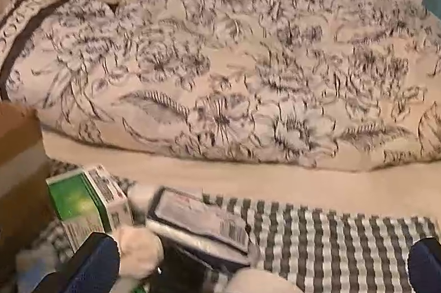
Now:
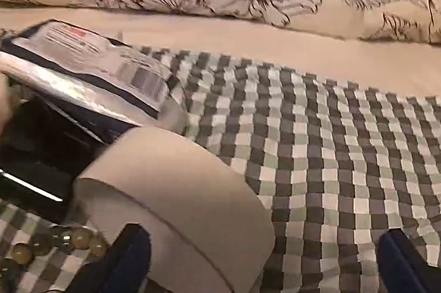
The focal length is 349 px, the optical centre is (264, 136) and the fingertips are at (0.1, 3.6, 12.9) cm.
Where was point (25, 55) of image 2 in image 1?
[166, 223]
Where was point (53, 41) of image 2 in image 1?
[173, 207]
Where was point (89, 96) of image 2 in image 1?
[209, 247]
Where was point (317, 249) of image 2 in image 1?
out of view
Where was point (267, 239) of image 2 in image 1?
out of view
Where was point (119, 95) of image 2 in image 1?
[225, 244]
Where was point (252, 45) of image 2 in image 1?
[290, 188]
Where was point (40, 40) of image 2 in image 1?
[166, 209]
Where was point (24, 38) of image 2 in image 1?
[158, 209]
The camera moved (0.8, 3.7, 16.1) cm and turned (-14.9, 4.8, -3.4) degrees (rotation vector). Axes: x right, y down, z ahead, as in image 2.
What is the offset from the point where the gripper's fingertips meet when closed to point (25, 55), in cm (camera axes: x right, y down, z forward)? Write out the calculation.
Match in image 1: (166, 223)
Lens distortion: too large to triangulate
Depth by eye ≈ 15.2 cm
Right of the camera ≈ -12.9 cm
Down from the camera ≈ -4.4 cm
Offset = (right, down, depth) - fingertips = (-12.9, -4.4, 15.2) - (0.1, 3.6, 12.9) = (-13.0, -8.0, 2.3) cm
Between the fingers? no
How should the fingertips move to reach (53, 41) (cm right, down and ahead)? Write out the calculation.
Match in image 1: (173, 207)
Lens distortion: too large to triangulate
Depth by eye ≈ 17.9 cm
Right of the camera ≈ -12.9 cm
Down from the camera ≈ -5.8 cm
Offset = (right, down, depth) - fingertips = (-12.9, -5.8, 17.9) - (0.1, 3.6, 12.9) = (-13.0, -9.4, 5.0) cm
Between the fingers? no
